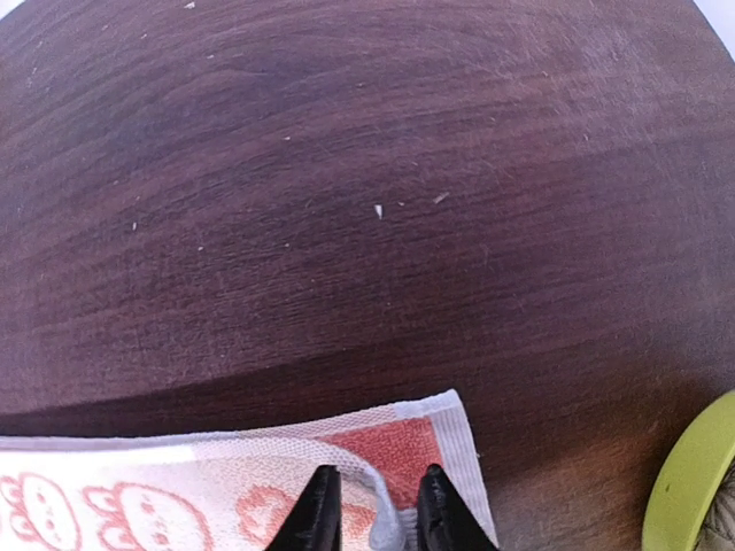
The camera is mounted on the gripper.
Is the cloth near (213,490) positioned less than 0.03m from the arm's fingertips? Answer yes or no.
no
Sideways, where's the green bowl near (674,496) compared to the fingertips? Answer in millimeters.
right by 97mm
